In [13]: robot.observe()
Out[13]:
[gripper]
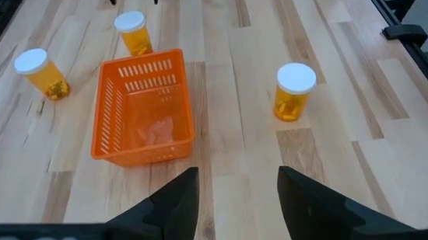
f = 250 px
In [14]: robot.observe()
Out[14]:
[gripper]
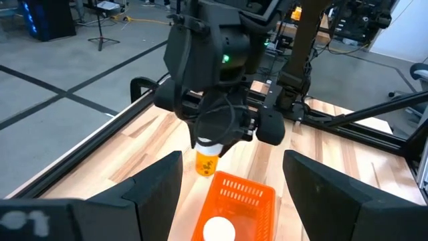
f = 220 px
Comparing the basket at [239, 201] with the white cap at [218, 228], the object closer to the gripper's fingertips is the white cap.
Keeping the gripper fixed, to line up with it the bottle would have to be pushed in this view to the right.
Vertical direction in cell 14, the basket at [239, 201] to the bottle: up.
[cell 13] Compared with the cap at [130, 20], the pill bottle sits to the right in the photo.
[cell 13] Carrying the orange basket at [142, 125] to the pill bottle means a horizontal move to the right in the frame.
